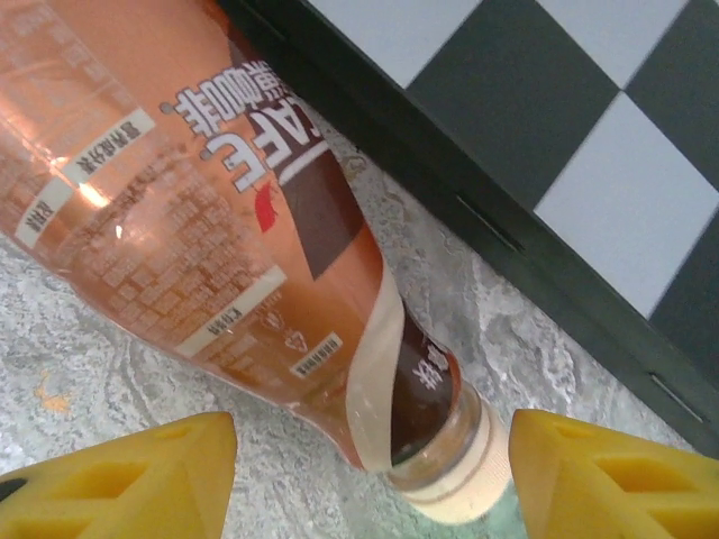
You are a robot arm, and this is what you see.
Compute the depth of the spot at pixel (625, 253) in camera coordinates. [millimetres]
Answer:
That's 106 mm.
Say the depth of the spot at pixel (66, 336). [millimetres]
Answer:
The spot at pixel (66, 336) sits about 113 mm away.
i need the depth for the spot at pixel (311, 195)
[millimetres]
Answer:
Depth: 78 mm.
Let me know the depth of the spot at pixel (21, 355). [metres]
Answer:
About 0.110 m from the camera.
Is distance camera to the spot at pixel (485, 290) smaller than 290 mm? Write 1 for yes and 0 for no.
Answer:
1
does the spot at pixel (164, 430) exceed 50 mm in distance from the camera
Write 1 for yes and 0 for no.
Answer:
1
